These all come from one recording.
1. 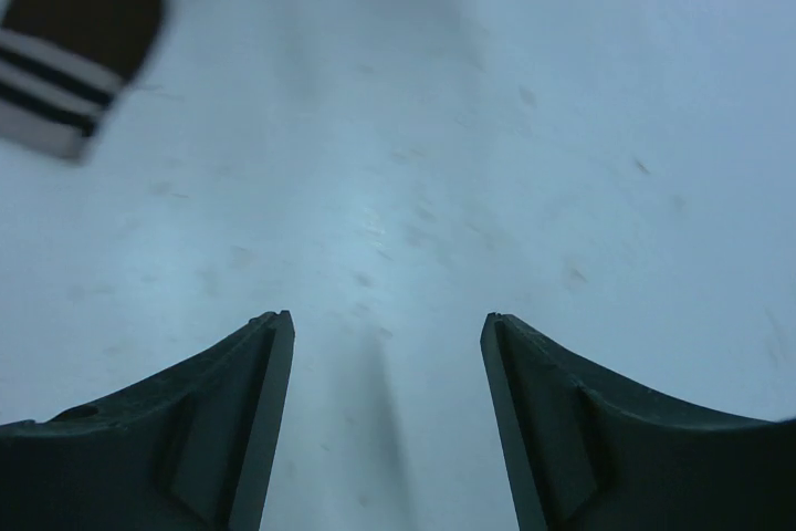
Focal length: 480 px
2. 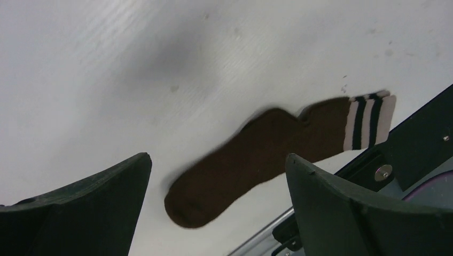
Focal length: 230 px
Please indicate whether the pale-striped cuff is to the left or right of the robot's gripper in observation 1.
Left.
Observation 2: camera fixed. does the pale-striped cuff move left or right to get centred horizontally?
Left.
